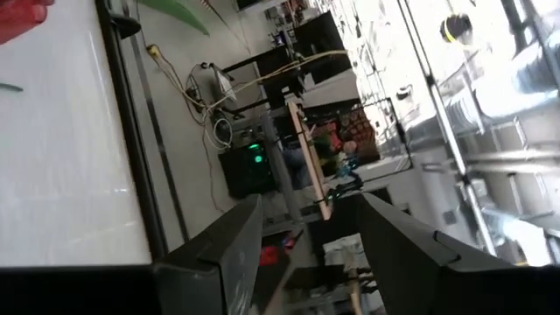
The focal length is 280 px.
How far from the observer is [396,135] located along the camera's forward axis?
4.127 metres

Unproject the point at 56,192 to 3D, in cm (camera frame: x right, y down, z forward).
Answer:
(-27.4, 3.9, 33.5)

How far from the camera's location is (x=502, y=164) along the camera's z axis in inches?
130.80

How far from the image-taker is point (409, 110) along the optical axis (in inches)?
161.24

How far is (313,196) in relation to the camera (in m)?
3.041

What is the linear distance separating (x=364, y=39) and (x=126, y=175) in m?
4.287

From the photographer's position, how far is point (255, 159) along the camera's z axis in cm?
274.7

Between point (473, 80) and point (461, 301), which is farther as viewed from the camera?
point (473, 80)

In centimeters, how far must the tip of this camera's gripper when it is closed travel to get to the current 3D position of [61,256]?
35.0

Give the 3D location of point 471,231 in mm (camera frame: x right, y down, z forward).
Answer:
(2684, 1036, 4021)

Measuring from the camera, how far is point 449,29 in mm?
3121

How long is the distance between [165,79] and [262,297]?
2.135 metres

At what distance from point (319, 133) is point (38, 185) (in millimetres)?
2992

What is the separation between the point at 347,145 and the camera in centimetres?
346.9

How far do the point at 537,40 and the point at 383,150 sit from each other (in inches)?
86.98

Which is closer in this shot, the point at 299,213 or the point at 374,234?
the point at 374,234

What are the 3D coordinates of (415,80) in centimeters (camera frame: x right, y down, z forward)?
(181.1, -109.8, 388.9)

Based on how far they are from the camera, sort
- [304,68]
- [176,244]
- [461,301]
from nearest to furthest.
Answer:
[461,301]
[176,244]
[304,68]

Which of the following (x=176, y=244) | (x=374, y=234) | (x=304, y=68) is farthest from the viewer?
(x=304, y=68)

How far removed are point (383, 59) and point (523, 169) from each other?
7.230ft

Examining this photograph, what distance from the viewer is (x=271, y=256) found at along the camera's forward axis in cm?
257.1

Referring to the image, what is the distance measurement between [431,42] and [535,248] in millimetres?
2557

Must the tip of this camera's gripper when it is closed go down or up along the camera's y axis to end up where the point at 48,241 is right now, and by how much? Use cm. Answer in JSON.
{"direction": "down", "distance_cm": 7.3}

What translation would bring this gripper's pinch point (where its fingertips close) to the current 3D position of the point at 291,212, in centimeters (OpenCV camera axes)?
(6.7, 52.5, 280.5)

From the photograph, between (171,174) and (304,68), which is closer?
(171,174)

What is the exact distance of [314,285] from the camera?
328.3 cm

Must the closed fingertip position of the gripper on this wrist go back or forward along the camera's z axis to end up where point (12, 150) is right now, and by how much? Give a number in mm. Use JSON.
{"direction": "forward", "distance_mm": 195}
